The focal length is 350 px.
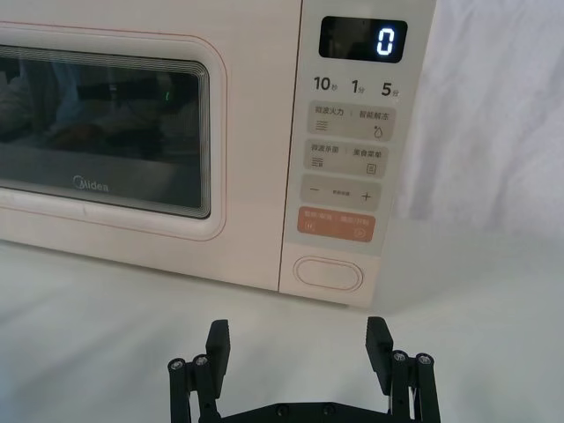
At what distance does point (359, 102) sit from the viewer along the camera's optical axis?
232mm

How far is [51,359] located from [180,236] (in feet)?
0.420

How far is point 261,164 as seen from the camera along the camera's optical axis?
26.5 cm

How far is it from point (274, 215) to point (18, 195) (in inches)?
9.95

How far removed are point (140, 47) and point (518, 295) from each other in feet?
1.382

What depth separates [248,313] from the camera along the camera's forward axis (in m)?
0.303

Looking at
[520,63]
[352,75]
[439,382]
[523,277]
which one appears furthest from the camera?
[520,63]

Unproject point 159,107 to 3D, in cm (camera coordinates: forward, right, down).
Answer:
(26.8, -9.5, -8.2)

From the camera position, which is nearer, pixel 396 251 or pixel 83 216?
pixel 83 216

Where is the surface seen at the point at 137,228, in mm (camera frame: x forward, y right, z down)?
(315, -130, 14)

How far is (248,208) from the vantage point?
11.10 inches

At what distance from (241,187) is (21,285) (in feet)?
0.731

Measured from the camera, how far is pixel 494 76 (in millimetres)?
496

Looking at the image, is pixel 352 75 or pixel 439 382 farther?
pixel 439 382

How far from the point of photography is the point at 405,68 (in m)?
0.218

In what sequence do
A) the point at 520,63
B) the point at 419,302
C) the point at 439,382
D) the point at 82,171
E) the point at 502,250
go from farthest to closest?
the point at 520,63
the point at 502,250
the point at 419,302
the point at 82,171
the point at 439,382

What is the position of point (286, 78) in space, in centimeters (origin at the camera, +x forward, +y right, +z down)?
(23.6, 0.4, -9.2)

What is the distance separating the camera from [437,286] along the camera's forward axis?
362 mm

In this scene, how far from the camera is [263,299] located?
322 millimetres

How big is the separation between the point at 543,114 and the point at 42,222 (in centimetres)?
65.3

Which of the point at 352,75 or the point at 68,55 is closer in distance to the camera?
the point at 352,75

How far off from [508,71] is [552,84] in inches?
2.44

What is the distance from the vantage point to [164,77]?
0.257 meters
